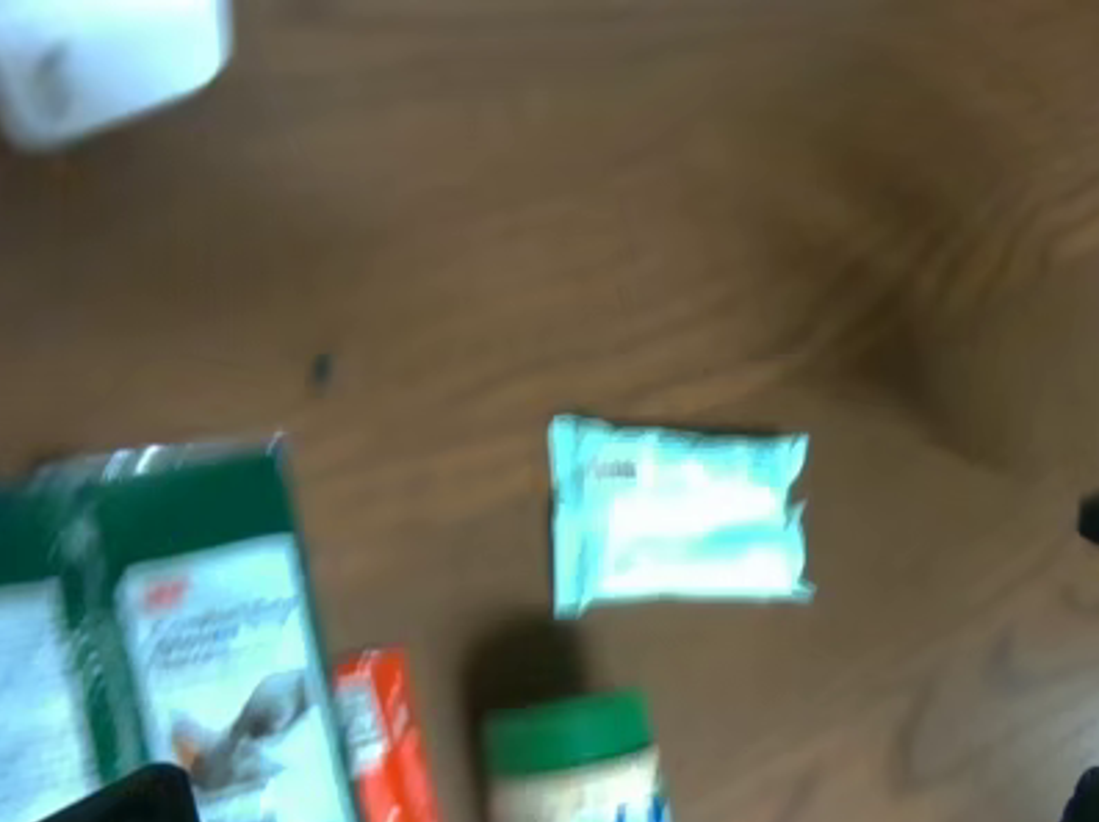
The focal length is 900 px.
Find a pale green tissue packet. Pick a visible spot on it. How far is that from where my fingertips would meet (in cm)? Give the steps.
Where the fingertips would meet: at (611, 818), depth: about 9.5 cm
Pale green tissue packet: at (679, 524), depth: about 41.1 cm
Forward = object depth - fingertip depth = 41.1 - 9.5 = 31.6 cm
Right of the fingertips: about 2.8 cm
Down from the fingertips: about -2.2 cm
Total distance = sqrt(forward^2 + right^2 + down^2) = sqrt(31.6^2 + 2.8^2 + (-2.2)^2) = 31.8 cm
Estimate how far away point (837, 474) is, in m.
0.48
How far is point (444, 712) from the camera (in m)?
0.37
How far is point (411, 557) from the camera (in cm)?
37.8
